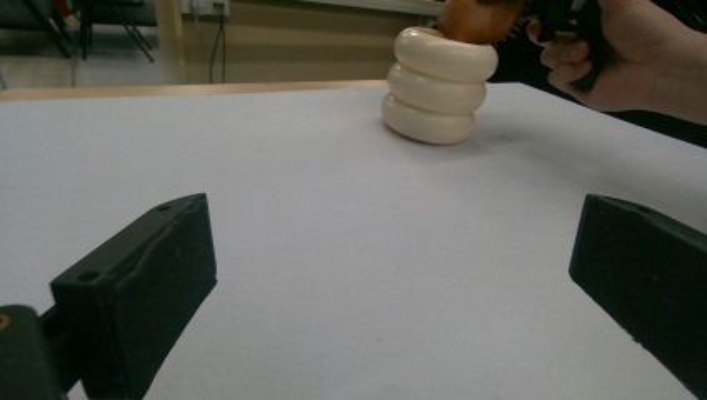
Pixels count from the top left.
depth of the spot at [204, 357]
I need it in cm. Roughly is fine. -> That's 15 cm.
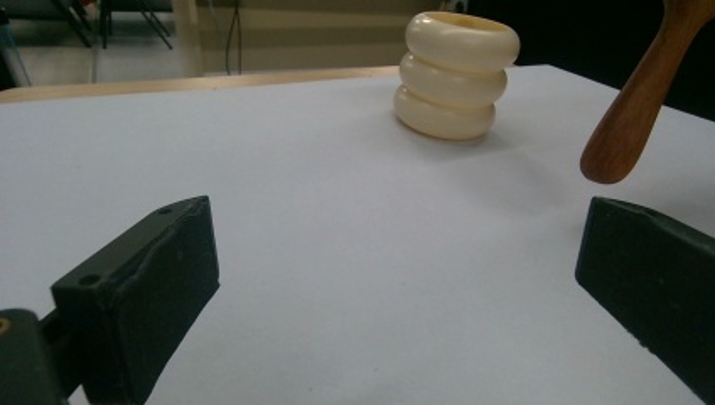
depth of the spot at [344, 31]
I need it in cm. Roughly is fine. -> That's 160 cm.
